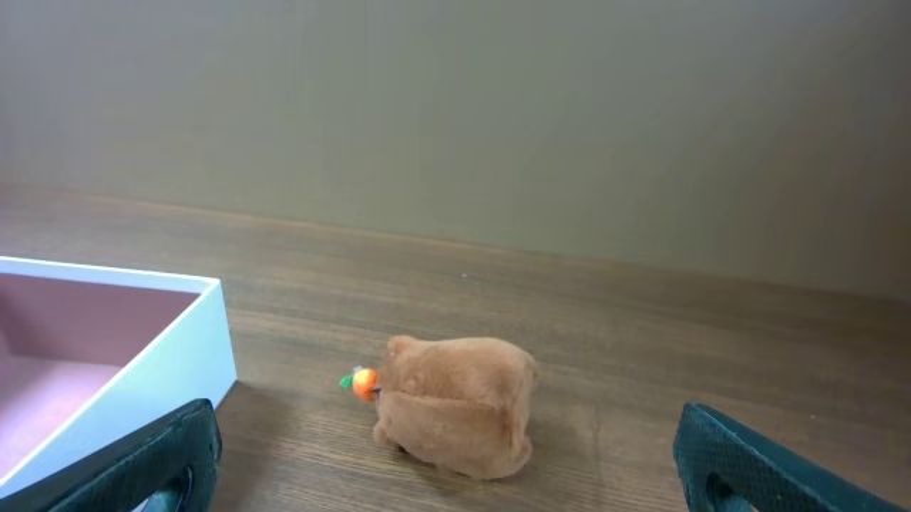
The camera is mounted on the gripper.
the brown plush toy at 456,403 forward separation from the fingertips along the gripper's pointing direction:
12.7 centimetres
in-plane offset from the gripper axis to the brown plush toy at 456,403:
right: 0.2 centimetres, then down: 11.0 centimetres
